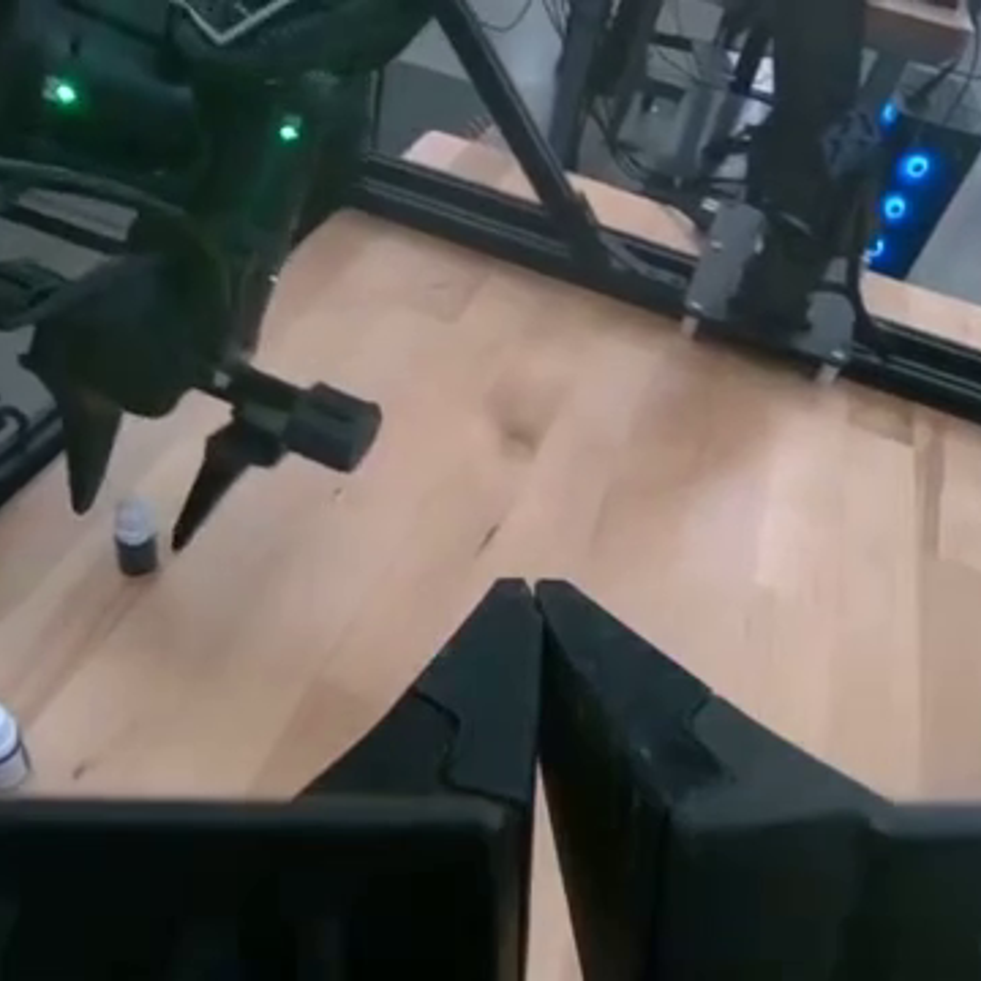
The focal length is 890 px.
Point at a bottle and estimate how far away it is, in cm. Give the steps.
Location: (137, 530)
Opposite edges: (136, 500), (136, 576)
Apparent span = 576 - 500 = 76 px
True span: about 3.8 cm
Distance = focal length * true span / apparent span = 890 * 3.8 / 76 = 44.5 cm
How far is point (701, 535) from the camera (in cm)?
51.7
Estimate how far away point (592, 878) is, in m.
0.085
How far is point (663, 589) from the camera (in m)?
0.481
